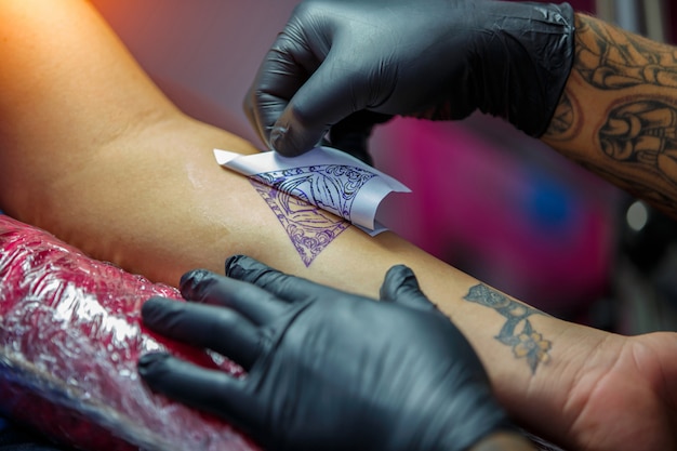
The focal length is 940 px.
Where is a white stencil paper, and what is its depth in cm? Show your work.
Position in the image: (320, 182)
Opposite edges: (214, 151), (409, 190)
Size in pixels = sqrt((409 - 214)^2 + (190 - 151)^2) = 199 px
Physical size: about 11.5 cm
Distance from the camera = focal length * physical size / size in pixels = 940 * 11.5 / 199 = 54.3 cm
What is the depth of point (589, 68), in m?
0.60
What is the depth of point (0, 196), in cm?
56.9
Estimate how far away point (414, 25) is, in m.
0.57
